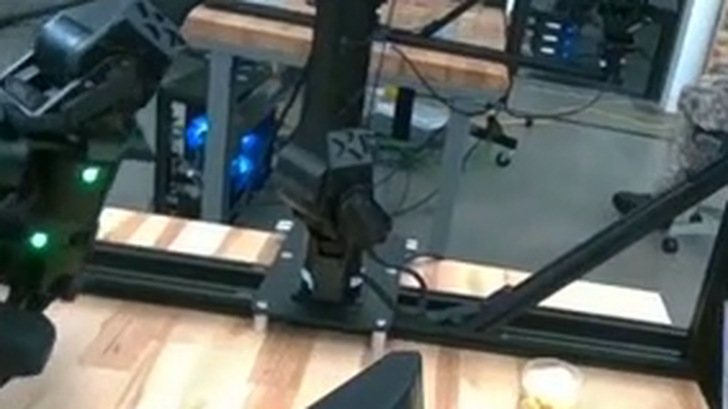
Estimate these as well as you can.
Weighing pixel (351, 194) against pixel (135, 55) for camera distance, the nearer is pixel (135, 55).
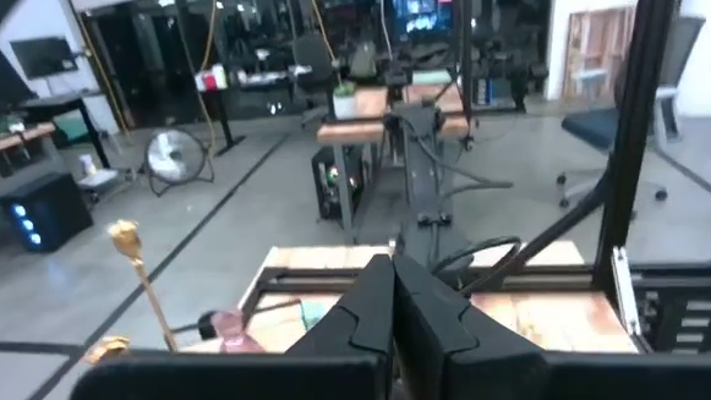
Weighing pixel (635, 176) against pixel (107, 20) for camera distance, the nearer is pixel (635, 176).
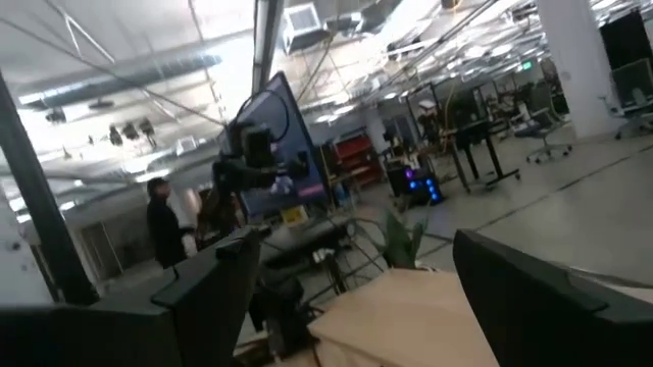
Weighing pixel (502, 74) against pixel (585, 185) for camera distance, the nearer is pixel (585, 185).
